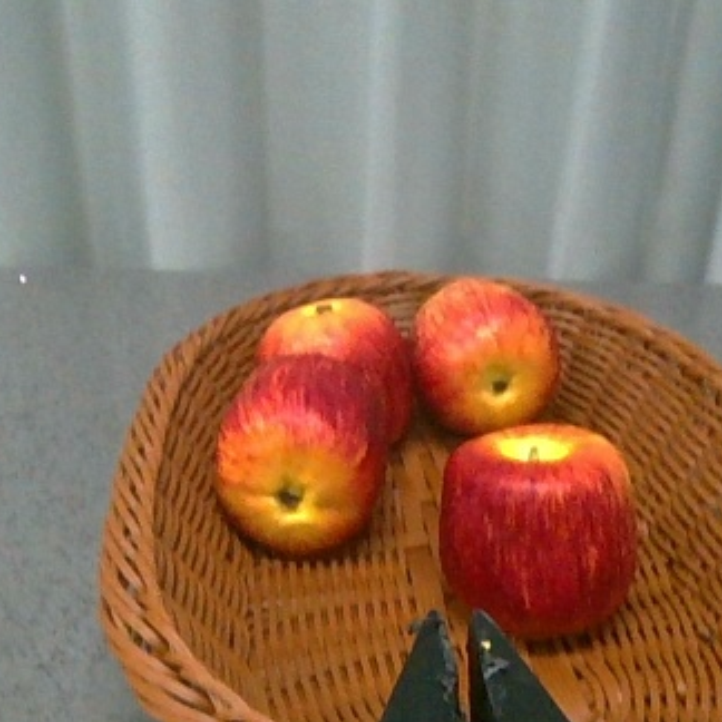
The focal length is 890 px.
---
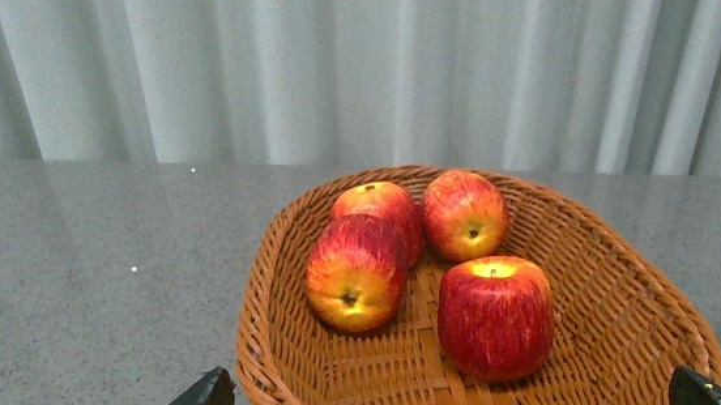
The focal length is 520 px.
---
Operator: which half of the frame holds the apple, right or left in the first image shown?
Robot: right
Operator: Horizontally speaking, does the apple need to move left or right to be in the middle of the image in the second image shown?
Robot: left
